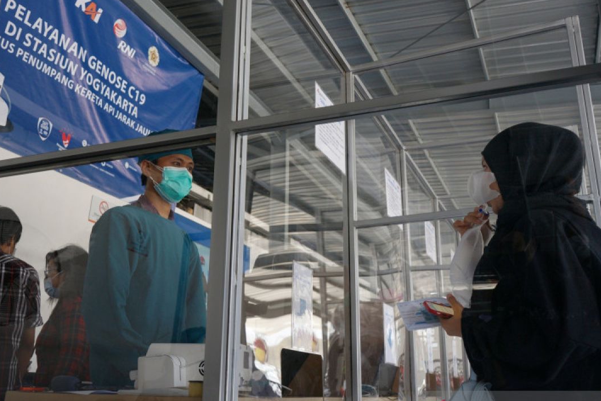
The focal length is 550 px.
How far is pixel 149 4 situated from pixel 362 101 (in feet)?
7.16

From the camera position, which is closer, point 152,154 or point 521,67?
point 521,67

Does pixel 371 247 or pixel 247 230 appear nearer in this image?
pixel 247 230

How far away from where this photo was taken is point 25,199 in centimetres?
184

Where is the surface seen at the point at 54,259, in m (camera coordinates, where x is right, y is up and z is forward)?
(-0.75, -0.18, 1.68)

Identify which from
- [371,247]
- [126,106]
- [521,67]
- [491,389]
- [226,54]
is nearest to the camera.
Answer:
[491,389]

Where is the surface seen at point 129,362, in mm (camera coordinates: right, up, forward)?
(-444, -420, 1429)

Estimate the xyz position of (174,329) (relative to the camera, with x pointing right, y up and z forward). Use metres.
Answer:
(-0.32, -0.33, 1.41)

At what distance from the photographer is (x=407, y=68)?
1784 mm

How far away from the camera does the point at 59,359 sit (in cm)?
156

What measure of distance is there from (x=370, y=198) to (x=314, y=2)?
2.88 feet

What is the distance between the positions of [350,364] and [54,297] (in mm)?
1127

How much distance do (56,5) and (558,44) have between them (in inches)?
93.8

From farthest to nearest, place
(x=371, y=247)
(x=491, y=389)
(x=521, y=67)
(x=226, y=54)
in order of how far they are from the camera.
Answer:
1. (x=371, y=247)
2. (x=226, y=54)
3. (x=521, y=67)
4. (x=491, y=389)

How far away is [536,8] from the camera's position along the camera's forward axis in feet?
5.77

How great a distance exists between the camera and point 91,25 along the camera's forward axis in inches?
117

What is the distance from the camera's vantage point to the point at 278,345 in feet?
5.40

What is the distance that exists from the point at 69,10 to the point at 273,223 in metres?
1.86

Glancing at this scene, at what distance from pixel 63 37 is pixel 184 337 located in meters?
2.07

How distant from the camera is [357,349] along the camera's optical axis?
7.17 ft

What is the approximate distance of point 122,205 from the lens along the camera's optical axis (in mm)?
1607

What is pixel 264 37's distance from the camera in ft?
6.00

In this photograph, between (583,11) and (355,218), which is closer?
(583,11)
